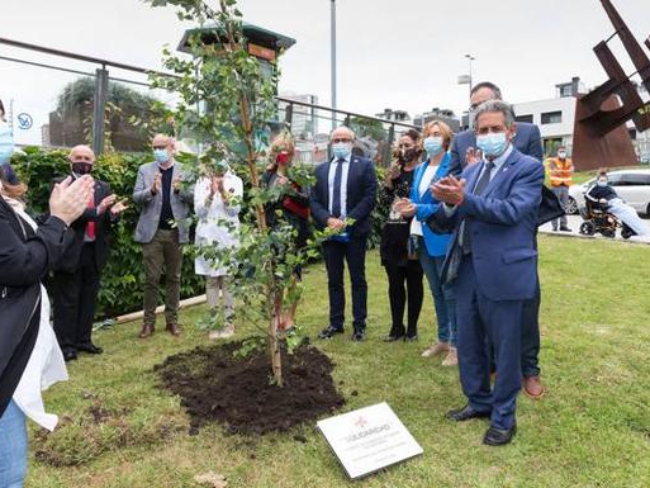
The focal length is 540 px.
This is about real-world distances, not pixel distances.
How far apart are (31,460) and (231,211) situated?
9.54 ft

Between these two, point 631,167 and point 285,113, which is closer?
point 285,113

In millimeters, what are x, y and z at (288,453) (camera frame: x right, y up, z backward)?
(-226, -1278, -3301)

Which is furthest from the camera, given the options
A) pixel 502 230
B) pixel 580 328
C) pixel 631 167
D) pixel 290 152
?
pixel 631 167

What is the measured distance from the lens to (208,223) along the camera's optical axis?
5666mm

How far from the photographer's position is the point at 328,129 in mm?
11002

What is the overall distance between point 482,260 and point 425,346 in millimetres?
2123

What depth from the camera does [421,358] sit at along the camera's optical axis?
497 centimetres

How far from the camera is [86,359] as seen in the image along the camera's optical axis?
16.5ft

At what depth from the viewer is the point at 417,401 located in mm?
4063

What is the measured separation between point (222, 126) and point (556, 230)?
1252 centimetres

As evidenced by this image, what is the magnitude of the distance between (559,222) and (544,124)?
54.5 meters

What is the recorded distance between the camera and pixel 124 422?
3638 millimetres

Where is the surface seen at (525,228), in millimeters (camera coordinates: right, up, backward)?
(1221, 93, -3352)

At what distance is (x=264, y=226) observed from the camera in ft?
12.9

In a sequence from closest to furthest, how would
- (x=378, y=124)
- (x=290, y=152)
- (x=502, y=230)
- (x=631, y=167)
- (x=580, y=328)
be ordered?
(x=502, y=230), (x=290, y=152), (x=580, y=328), (x=378, y=124), (x=631, y=167)

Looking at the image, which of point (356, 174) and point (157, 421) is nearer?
point (157, 421)

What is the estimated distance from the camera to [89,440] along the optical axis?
3362 mm

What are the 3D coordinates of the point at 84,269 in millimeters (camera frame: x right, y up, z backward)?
(-2350, -247, -5194)

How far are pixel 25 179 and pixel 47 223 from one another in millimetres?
4084

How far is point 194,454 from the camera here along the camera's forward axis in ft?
10.8

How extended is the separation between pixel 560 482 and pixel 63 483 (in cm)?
273

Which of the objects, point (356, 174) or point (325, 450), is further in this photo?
point (356, 174)
